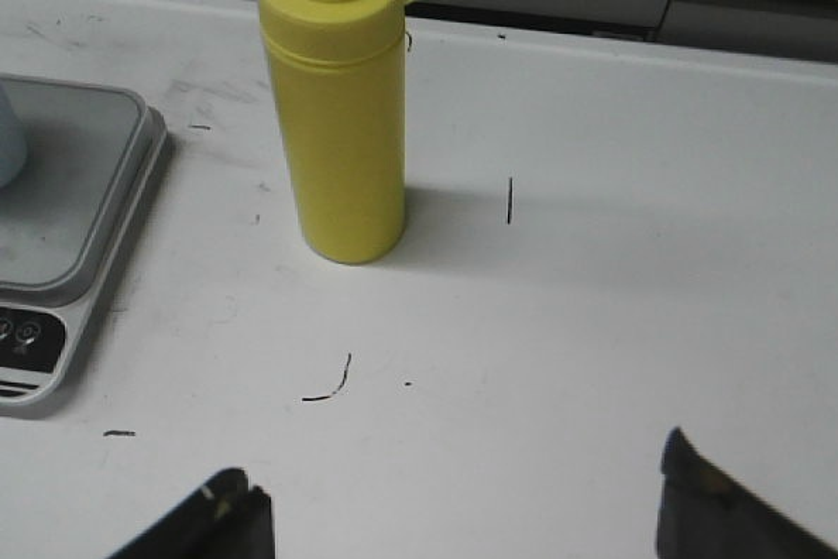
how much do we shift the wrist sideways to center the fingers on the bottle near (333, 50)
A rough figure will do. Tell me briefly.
Estimate: 5 cm to the left.

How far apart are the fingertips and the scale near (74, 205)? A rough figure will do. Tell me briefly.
The fingertips are 34 cm from the scale.

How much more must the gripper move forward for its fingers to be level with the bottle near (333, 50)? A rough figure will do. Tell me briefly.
Roughly 20 cm.

